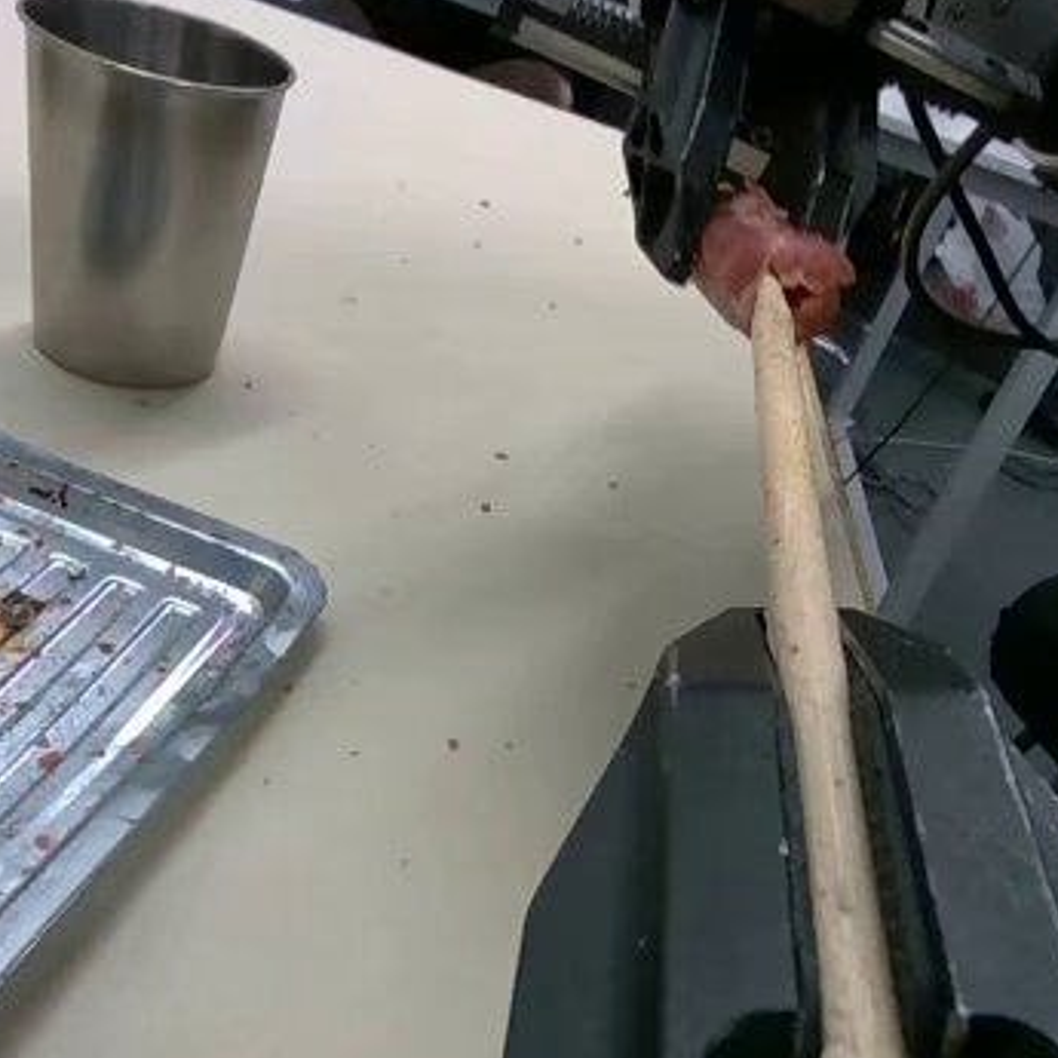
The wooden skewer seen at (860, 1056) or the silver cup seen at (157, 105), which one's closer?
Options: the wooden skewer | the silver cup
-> the wooden skewer
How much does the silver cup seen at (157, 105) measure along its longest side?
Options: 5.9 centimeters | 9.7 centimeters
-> 9.7 centimeters
